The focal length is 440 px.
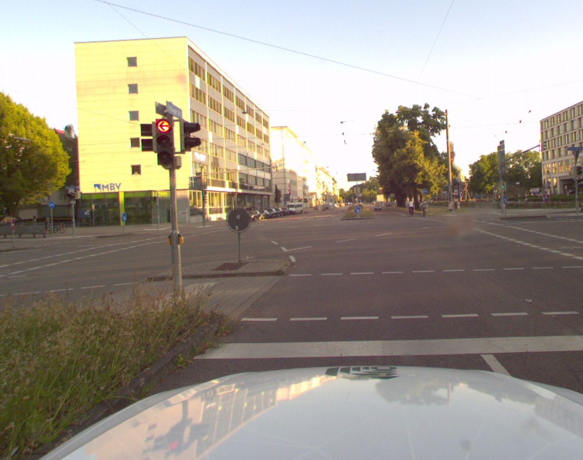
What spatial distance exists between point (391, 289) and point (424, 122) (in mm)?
61148

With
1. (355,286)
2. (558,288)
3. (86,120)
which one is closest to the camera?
(558,288)

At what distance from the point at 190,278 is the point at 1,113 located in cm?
5219

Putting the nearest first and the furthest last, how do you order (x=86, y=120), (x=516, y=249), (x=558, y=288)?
(x=558, y=288), (x=516, y=249), (x=86, y=120)

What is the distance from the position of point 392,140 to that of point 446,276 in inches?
2374

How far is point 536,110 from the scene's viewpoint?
19.4m

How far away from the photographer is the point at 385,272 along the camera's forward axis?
9.79 metres

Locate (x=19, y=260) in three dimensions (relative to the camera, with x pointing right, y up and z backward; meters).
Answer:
(-9.99, -1.10, -18.32)

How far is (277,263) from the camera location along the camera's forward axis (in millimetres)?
11380

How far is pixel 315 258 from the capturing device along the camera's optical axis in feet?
41.7

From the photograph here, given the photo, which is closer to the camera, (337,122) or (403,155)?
(337,122)

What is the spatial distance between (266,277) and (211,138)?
56.4 meters

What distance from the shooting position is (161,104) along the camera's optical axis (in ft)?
26.6

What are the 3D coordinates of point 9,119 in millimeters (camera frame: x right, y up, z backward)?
(-30313, 12182, -52477)

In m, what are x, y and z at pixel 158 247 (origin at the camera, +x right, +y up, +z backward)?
(-5.55, -0.69, -20.18)

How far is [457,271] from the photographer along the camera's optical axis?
30.7 ft

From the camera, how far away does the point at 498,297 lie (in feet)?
22.1

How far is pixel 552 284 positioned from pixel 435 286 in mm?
2130

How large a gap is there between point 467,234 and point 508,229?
115 inches

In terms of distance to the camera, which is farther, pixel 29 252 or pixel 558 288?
pixel 29 252

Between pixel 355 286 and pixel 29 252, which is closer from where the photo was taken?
pixel 355 286

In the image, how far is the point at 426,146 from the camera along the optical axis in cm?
6494

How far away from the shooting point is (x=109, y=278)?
11.9 m
